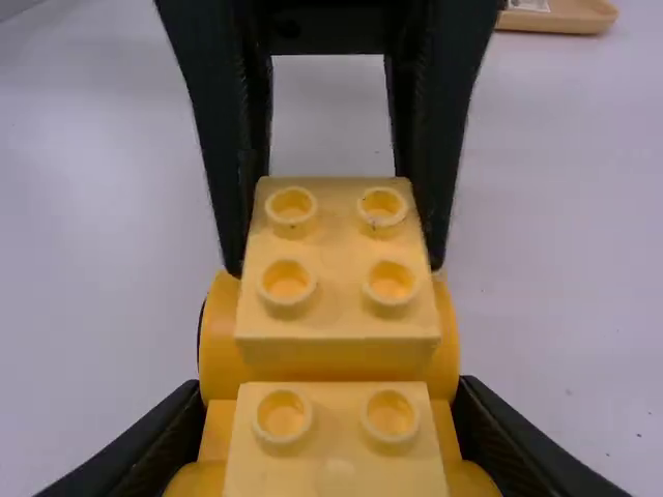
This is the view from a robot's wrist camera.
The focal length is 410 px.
<question>From the wrist camera view, how far is the pale yellow plastic block at (x=307, y=439) from the fingertips in m?</question>
<answer>0.038m</answer>
